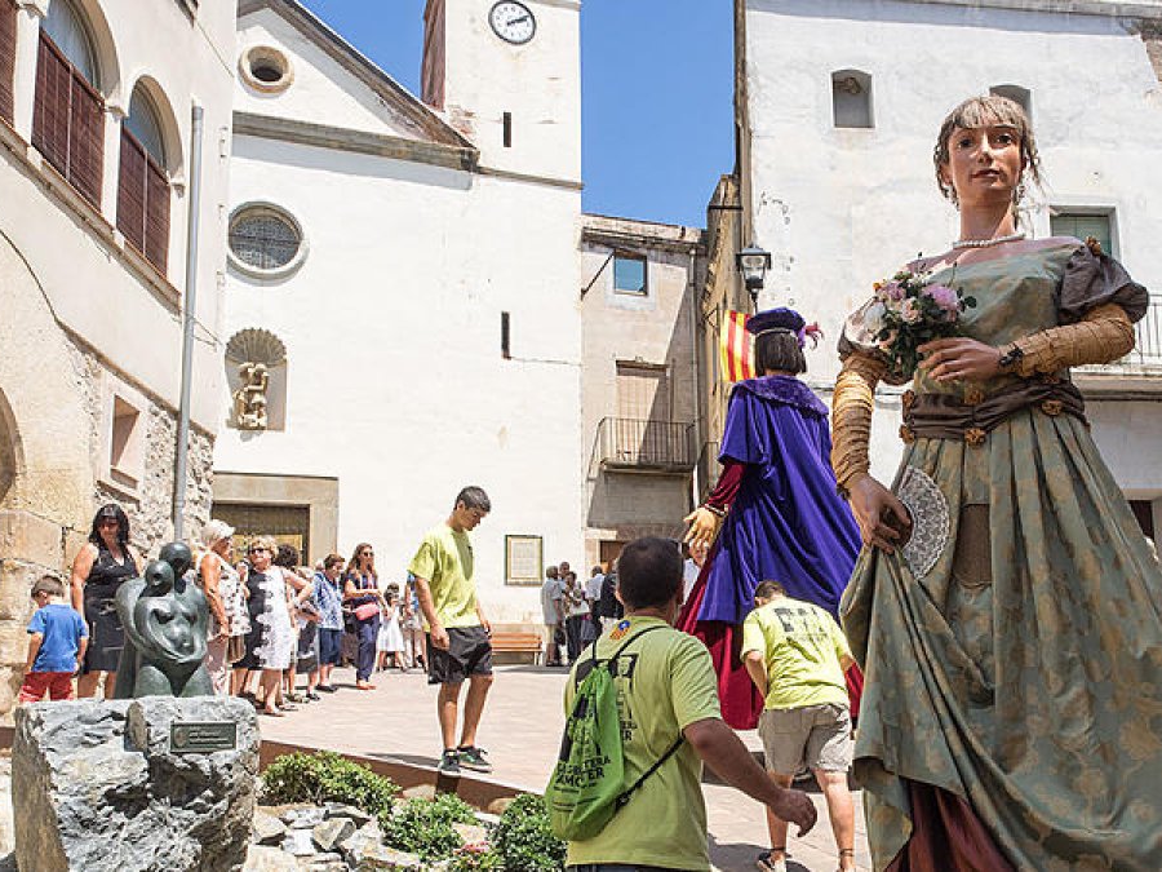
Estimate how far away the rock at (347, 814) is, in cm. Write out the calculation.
Endpoints: (324, 807), (375, 821)
Physical span ~ 26.3 cm
Span in the image = sqrt((375 - 324)**2 + (821 - 807)**2) = 53 px
Focal length ~ 1370 px
Distance from the camera = focal length * physical span / span in the image = 1370 * 26.3 / 53 = 679.8 cm
